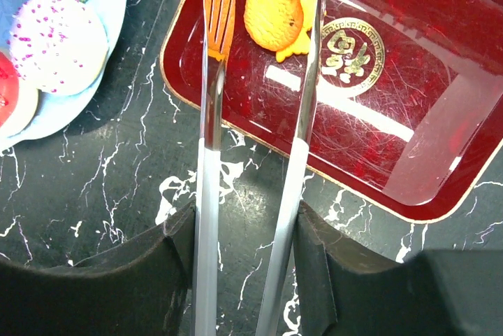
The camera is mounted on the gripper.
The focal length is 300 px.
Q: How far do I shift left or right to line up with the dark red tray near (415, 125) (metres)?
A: Should be 0.123 metres right.
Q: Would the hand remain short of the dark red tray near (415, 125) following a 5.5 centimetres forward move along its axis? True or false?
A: True
